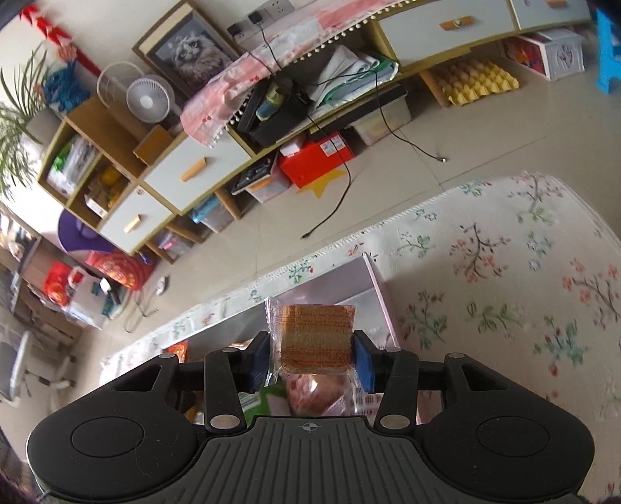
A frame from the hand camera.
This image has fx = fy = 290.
Operator: The spot at (381, 272) is further than the spot at (353, 392) by how much?
A) 2.9 inches
B) 0.9 inches
C) 1.6 inches
D) 0.5 inches
Robot: A) 2.9 inches
Operator: How far away does the spot at (252, 213) sit from the point where this was shot?
A) 19.8 inches
B) 42.2 inches
Robot: B) 42.2 inches
Operator: What's the z-distance of the spot at (466, 74) from the camera?
A) 65.4 inches
B) 44.2 inches
C) 29.9 inches
D) 20.2 inches
Robot: C) 29.9 inches
Operator: hey which is further back, the spot at (98, 349) or the spot at (470, 196)
A) the spot at (470, 196)
B) the spot at (98, 349)
Robot: B) the spot at (98, 349)
